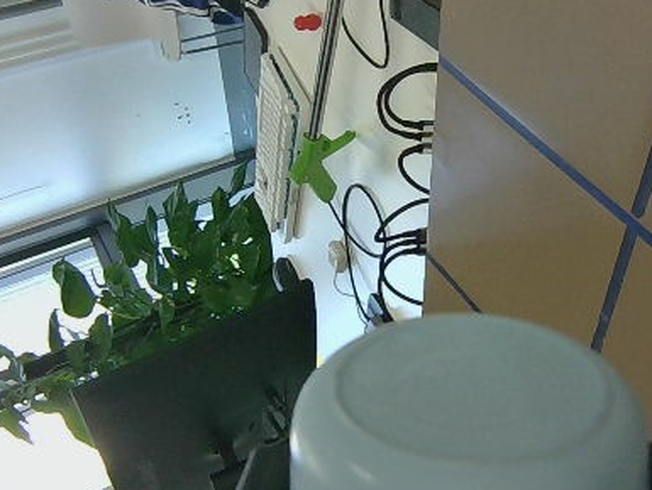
Of the spot at pixel [309, 46] and the spot at pixel [651, 268], which has the smaller depth?
=> the spot at pixel [651, 268]
Of the spot at pixel [495, 392] and the spot at pixel [364, 146], which has the smaller depth?
=> the spot at pixel [495, 392]
Of the spot at pixel [576, 11] and the spot at pixel [239, 350], which has the smaller depth?
=> the spot at pixel [576, 11]
Range to the spot at pixel [192, 480]? [cm]
=> 121.2 cm
How far is the spot at pixel [495, 392] to the spot at pixel [239, 350]? [cm]
=> 94.9 cm
